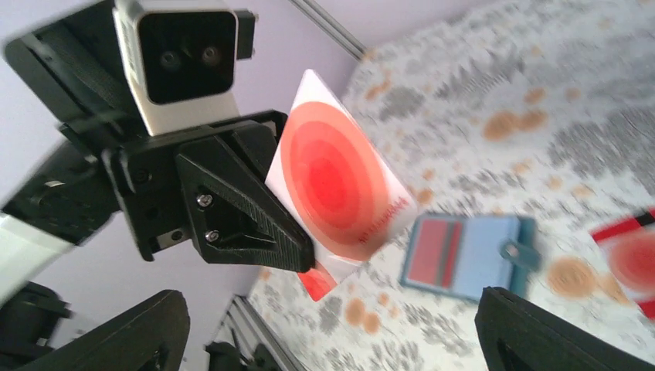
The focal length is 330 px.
Question: Estimate the camera's range to the red-dot card near (333,182).
Answer: 10.7cm

Question: To aim at the red-dot card near (333,182), where should the TCP go, across and up or down?
Answer: left: 0.1cm, up: 2.8cm

